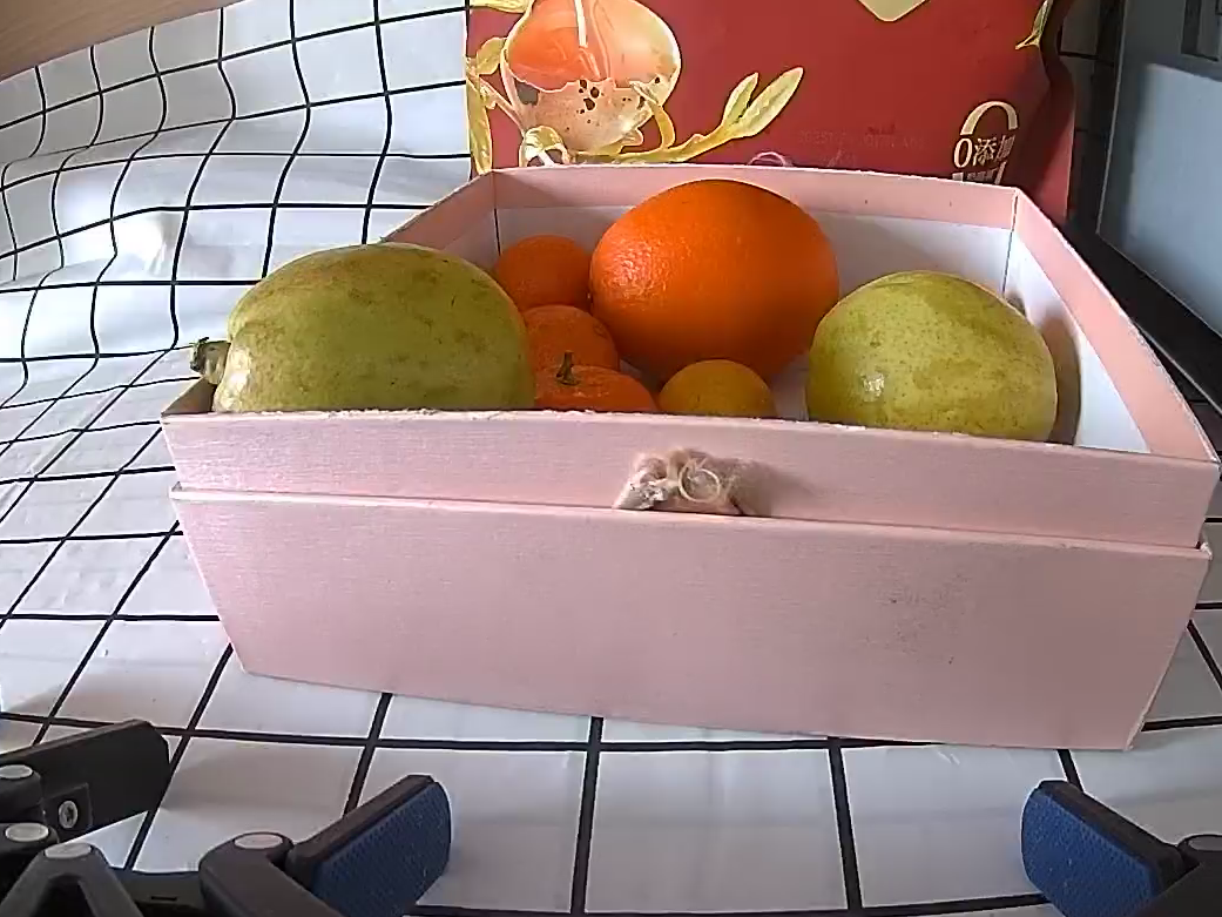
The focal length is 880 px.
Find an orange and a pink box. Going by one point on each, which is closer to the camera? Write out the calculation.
Orange: pixel (708, 270), depth ≈ 24.4 cm
Pink box: pixel (916, 582), depth ≈ 14.4 cm
Comparison: 14.4 < 24.4
Answer: pink box
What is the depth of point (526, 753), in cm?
16.8
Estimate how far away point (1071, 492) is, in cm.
13.2
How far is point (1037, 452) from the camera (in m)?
0.130
